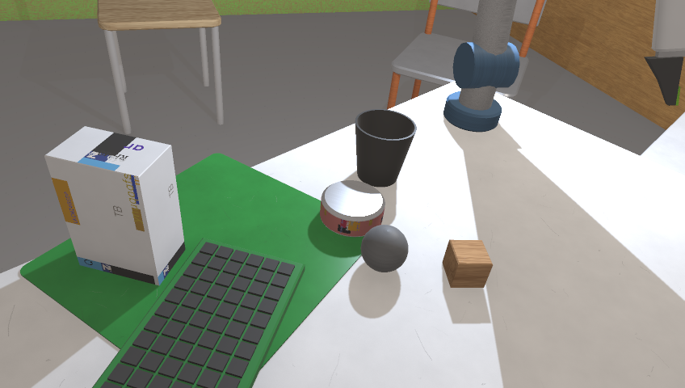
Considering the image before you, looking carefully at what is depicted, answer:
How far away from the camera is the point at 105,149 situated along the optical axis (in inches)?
18.98

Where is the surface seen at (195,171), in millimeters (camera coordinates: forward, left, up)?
(717, 214, 32)

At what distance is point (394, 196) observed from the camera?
2.363ft

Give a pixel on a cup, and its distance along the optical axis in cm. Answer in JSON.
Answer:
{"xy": [382, 152], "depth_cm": 68.5}

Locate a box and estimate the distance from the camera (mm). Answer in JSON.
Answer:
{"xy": [119, 203], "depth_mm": 480}

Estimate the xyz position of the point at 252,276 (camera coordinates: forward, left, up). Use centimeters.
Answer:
(54.6, 10.0, -9.2)

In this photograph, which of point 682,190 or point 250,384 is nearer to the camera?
point 250,384

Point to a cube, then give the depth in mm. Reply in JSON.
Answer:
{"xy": [467, 263], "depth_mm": 563}

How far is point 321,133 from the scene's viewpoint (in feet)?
7.161

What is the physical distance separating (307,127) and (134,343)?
180.6cm

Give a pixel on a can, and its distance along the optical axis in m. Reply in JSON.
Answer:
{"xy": [351, 208], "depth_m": 0.630}

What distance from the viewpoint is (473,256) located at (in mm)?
573

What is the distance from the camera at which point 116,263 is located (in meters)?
0.538

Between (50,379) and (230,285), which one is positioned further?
(230,285)

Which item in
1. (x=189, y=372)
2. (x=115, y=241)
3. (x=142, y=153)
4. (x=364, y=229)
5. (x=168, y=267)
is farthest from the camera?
(x=364, y=229)

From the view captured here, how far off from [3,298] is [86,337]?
0.356 ft

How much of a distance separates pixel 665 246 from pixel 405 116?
406 millimetres

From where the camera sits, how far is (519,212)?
2.358 ft

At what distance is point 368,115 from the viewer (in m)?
0.733

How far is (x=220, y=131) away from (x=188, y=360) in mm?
1755

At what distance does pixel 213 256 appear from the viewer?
1.851 ft
